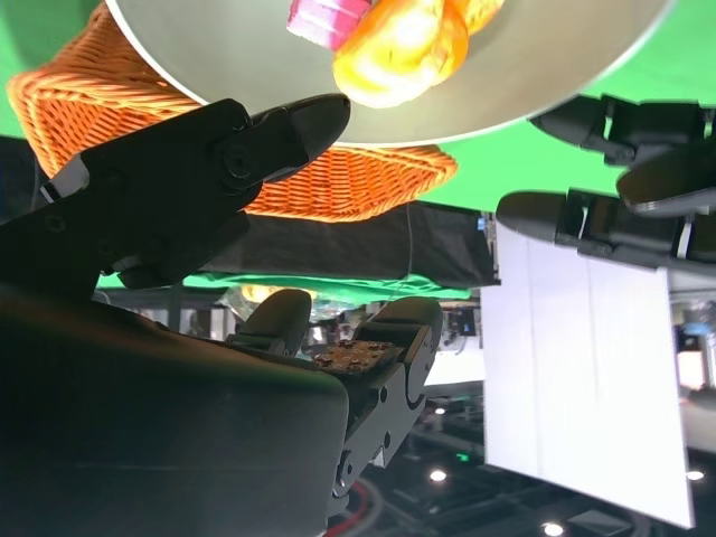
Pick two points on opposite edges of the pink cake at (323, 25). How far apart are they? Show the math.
Actual span ≈ 3.2 cm
Edge pixels: (286, 25), (357, 25)
Apparent span = 357 - 286 = 71 px
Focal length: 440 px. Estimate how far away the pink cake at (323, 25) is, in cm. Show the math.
Depth = focal length × actual span / apparent span = 440 × 3.2 / 71 = 19.8 cm
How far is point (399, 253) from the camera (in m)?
1.06
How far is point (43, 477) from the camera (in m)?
0.05
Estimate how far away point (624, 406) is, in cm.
197.0
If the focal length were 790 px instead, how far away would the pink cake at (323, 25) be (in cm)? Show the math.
Depth = focal length × actual span / apparent span = 790 × 3.2 / 71 = 35.6 cm
